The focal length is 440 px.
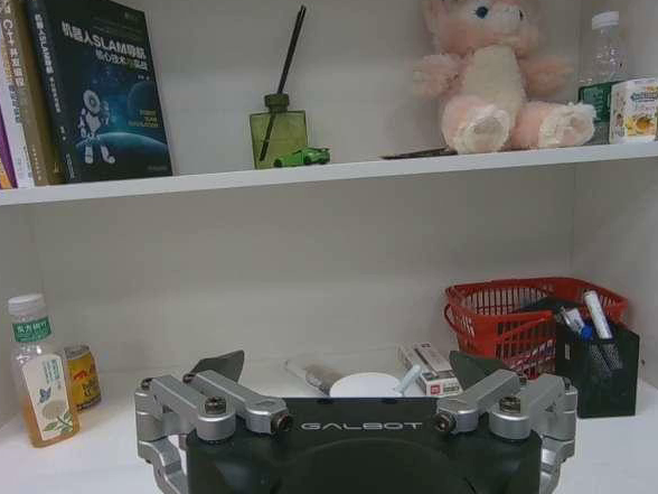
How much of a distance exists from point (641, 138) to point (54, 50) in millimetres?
749

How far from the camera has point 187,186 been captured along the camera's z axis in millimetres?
515

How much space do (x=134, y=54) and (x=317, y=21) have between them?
28.7 centimetres

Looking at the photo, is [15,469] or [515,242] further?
[515,242]

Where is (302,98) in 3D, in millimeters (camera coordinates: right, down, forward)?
(-44, -246, 736)

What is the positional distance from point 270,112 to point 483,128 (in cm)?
33.0

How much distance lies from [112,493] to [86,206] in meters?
0.475

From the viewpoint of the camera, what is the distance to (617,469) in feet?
1.531

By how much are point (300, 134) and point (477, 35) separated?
295 mm

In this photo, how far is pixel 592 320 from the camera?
1.996 feet

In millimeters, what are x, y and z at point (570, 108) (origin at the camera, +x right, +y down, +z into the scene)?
(307, -177, 565)

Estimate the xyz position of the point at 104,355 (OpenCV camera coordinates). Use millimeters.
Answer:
(-408, 198, 789)

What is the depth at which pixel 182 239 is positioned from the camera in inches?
30.17

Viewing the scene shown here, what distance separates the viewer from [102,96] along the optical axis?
0.603 m

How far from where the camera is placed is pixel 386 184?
649 mm

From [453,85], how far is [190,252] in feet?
1.656

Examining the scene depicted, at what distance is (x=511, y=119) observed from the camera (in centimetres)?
62.3

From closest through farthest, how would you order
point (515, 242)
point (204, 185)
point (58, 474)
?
point (204, 185) < point (58, 474) < point (515, 242)

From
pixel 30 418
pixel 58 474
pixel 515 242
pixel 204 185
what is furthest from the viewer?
pixel 515 242

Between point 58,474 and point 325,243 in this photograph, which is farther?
point 325,243

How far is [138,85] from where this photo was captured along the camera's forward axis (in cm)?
66.9

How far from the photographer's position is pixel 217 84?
72.3 centimetres
